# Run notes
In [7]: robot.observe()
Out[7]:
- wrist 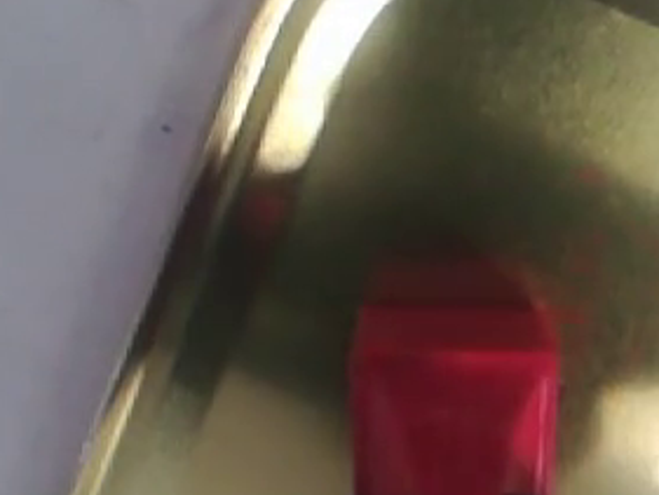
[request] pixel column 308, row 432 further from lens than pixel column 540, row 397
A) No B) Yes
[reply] B
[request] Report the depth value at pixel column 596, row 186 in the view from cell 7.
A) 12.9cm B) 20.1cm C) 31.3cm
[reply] A
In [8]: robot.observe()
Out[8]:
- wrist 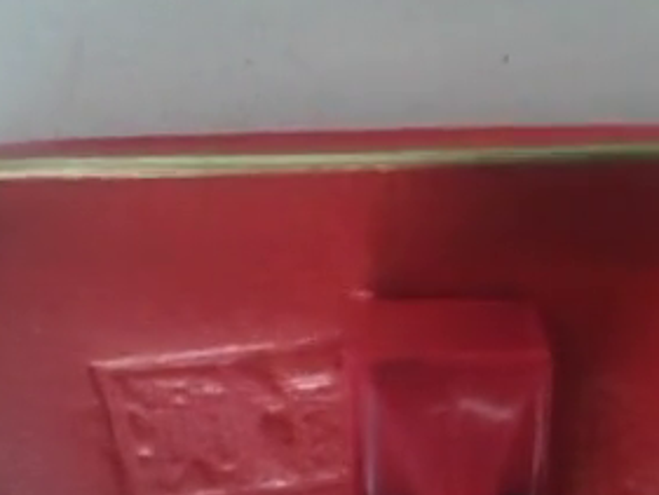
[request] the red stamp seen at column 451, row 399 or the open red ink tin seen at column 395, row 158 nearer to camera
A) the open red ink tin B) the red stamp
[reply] B
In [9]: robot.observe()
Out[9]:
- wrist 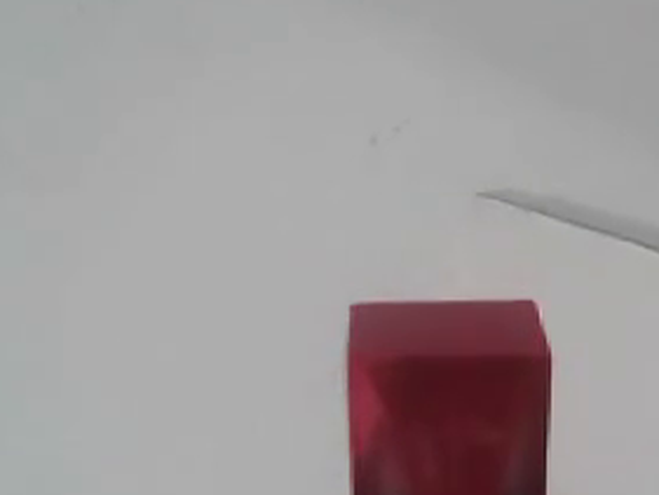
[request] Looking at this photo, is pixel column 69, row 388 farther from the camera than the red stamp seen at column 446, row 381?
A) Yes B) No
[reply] A
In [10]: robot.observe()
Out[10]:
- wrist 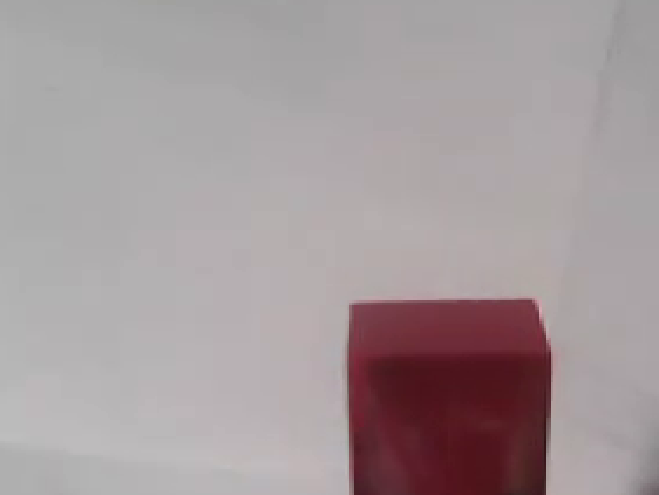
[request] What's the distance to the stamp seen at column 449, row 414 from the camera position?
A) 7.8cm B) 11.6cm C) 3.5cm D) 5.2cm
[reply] B
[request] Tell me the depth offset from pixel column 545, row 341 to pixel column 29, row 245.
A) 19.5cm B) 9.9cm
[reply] B
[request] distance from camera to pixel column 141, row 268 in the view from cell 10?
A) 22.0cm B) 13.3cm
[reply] A
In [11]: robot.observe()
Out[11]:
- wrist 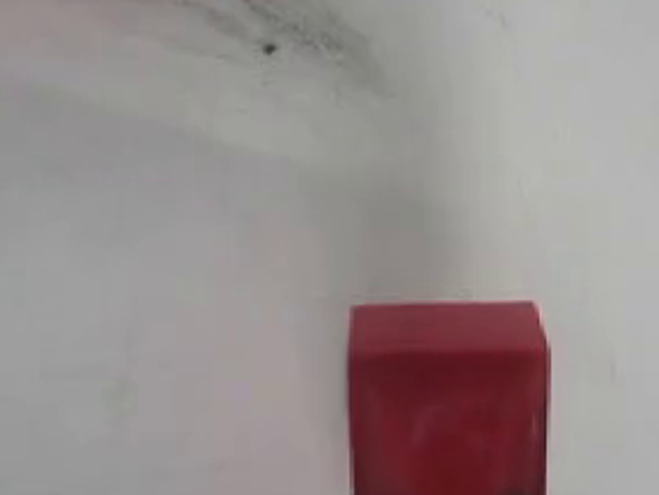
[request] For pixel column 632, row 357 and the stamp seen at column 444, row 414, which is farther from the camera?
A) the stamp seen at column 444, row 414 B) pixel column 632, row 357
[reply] B
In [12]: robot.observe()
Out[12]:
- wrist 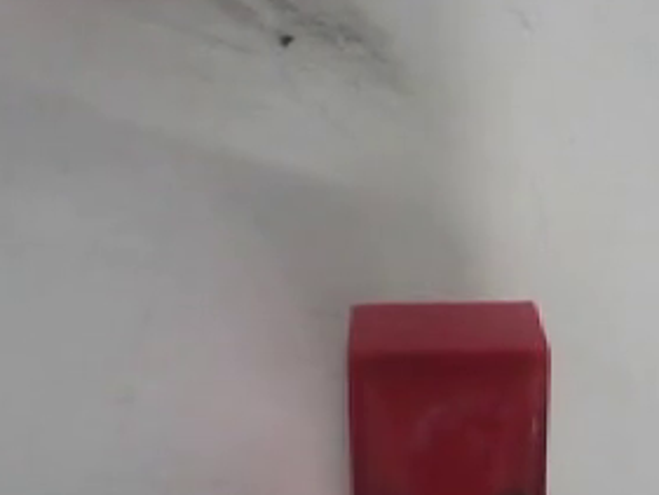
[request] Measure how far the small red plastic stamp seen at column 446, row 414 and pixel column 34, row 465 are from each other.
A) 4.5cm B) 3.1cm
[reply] A
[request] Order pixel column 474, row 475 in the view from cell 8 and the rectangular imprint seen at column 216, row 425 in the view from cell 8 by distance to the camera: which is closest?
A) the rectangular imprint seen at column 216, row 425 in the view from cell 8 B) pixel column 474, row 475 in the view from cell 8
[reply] B
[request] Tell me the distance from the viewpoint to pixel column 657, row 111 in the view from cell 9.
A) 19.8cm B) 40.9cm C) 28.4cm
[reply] C
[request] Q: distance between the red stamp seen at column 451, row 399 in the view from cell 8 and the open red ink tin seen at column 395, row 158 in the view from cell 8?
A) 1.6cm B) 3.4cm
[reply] B
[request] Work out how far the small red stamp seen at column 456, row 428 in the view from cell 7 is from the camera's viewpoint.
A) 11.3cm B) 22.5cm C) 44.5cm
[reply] A
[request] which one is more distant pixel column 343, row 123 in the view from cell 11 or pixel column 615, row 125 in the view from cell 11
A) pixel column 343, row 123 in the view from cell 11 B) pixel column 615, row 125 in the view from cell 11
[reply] B
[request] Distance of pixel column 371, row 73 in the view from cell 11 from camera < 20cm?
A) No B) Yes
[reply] B
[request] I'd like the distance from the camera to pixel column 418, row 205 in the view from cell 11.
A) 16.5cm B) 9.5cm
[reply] A
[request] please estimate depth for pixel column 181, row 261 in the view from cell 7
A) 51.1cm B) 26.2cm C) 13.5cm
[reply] C
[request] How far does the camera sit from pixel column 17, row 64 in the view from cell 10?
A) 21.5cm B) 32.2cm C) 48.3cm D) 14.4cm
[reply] A
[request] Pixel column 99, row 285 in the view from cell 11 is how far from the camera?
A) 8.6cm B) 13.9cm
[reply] B
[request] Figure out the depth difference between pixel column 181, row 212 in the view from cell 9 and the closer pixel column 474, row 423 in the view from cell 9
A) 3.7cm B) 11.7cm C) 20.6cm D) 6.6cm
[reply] C
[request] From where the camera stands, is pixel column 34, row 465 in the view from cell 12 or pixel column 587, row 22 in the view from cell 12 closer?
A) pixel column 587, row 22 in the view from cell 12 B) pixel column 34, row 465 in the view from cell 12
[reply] B
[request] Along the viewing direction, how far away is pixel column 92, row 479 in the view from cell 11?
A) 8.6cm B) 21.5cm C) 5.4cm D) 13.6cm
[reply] D
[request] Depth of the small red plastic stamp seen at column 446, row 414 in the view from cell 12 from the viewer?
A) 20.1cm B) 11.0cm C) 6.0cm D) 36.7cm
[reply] B
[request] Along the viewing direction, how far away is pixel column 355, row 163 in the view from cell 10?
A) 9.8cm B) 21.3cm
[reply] B
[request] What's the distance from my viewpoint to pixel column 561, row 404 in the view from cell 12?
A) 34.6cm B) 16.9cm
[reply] B
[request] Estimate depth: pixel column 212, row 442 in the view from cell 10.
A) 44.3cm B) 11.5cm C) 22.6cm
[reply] C
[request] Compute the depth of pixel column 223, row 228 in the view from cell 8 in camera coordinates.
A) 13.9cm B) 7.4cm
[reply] A
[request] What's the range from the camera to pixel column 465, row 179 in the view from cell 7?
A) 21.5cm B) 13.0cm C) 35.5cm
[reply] B
